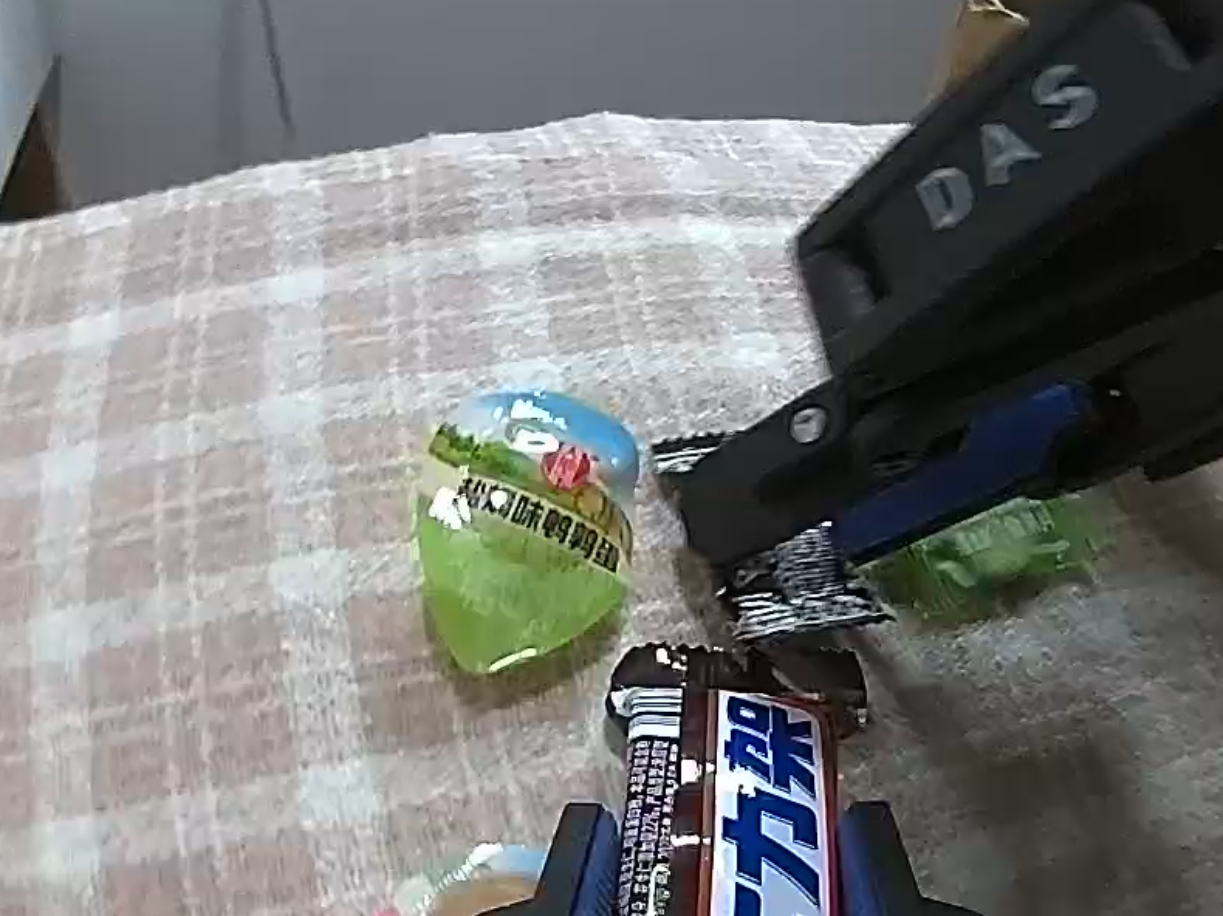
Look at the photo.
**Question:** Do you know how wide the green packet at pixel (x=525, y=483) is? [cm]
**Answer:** 3.6 cm

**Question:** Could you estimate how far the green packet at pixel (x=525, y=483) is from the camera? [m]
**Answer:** 0.152 m

